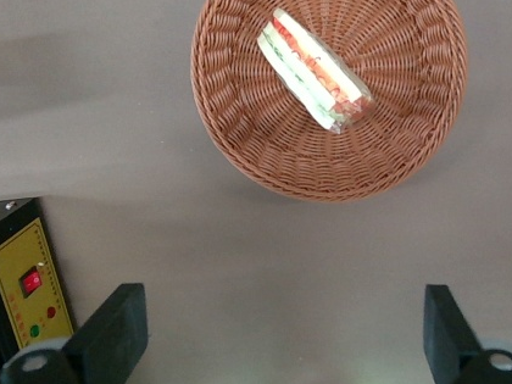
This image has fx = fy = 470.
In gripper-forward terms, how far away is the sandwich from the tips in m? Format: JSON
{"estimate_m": 0.314}
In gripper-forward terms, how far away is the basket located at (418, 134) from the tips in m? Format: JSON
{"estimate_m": 0.381}
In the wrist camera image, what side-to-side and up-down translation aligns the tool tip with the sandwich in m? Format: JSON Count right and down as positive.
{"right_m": 0.003, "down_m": -0.069}
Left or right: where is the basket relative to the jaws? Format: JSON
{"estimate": "right"}
